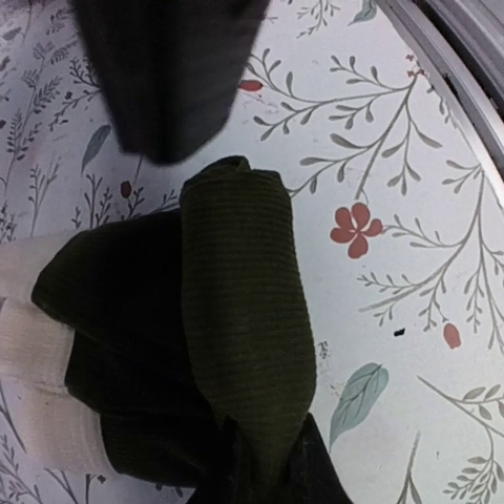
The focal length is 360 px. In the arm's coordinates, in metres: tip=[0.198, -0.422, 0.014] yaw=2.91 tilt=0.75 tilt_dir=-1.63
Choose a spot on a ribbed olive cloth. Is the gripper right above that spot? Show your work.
Ribbed olive cloth: pixel (247, 328)
Going straight down, the gripper lands at: (270, 427)
Gap right in the picture: about -0.002 m
Gap up in the picture: about 0.028 m
Picture right, in the arm's axes = (cos(yaw), sin(yaw)) = (cos(2.91), sin(2.91)) = (-0.973, 0.230)
Picture up, in the arm's axes = (-sin(yaw), cos(yaw)) = (-0.230, -0.973)
Move = gap right * picture right + gap up * picture up = -0.002 * (-0.973, 0.230) + 0.028 * (-0.230, -0.973) = (-0.004, -0.028) m
Goal = tip + move = (0.198, -0.422) + (-0.004, -0.028) = (0.194, -0.450) m
Length of the move = sqrt((-0.004)^2 + (-0.028)^2) = 0.028 m
Lined up (within 0.02 m)? 0.028 >= 0.02, so no
